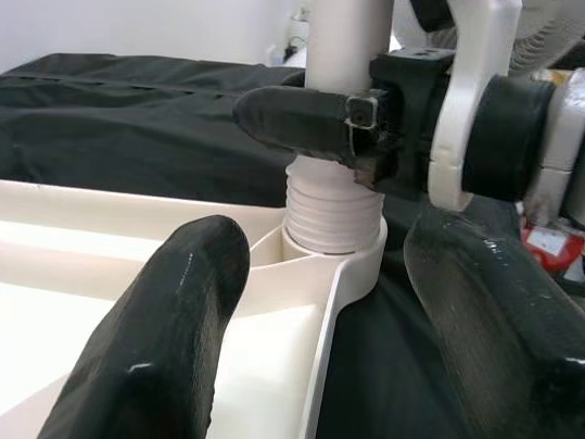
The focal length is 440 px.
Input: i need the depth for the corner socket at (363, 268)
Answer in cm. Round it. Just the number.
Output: 24
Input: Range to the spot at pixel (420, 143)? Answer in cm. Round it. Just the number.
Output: 16
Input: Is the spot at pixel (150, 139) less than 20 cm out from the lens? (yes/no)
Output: No.
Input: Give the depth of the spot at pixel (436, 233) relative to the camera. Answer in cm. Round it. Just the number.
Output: 9
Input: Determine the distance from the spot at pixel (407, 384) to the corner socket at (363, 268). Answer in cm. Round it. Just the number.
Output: 6
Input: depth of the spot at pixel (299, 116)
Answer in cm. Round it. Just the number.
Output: 18
